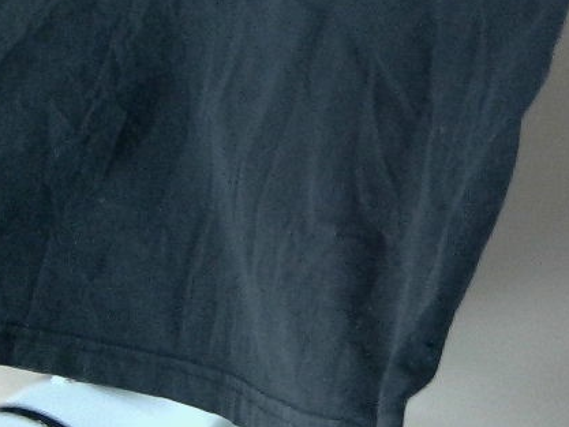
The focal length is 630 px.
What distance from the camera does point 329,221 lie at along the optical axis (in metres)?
0.279

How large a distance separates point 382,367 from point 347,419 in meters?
0.030

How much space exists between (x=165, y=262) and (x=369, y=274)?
0.118 m

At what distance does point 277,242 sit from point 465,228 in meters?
0.085

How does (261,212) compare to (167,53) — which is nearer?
(261,212)

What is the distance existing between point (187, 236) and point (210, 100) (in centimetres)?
7.1

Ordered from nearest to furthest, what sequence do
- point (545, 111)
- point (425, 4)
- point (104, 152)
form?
point (425, 4), point (545, 111), point (104, 152)

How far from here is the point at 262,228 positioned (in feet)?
0.969

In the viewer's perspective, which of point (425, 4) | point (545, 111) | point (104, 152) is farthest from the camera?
point (104, 152)

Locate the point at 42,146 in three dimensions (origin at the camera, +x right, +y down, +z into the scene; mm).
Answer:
(-134, -37, 366)

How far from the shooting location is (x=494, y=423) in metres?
0.364

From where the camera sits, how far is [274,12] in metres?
0.298

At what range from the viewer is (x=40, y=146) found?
36.7cm

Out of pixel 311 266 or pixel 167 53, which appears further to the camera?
pixel 167 53

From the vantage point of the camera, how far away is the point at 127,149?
348 millimetres

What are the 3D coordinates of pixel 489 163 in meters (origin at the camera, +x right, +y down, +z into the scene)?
(0.091, -0.023, 0.276)

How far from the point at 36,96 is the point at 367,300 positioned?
221 mm

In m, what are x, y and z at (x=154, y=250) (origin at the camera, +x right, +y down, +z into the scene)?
(-0.068, 0.020, 0.339)

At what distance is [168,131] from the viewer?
339mm

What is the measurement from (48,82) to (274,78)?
143 mm

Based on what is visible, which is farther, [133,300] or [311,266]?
[133,300]

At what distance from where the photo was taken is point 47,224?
36.5 centimetres

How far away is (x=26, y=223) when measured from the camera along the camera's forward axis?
370mm
